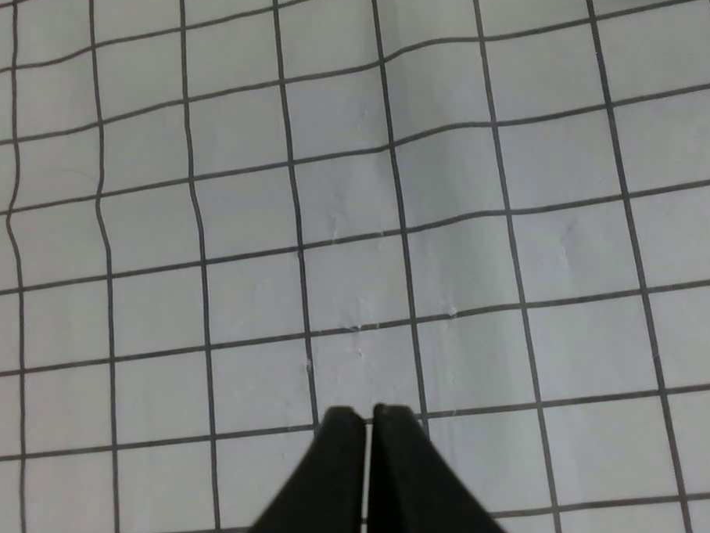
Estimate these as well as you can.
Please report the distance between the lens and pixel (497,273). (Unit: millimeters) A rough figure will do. 288 millimetres
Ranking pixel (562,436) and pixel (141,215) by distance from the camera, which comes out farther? pixel (141,215)
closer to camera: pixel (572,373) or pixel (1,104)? pixel (572,373)
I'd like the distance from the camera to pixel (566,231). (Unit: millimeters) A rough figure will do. 289 millimetres
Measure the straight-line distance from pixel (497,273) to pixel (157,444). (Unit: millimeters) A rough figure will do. 166 millimetres
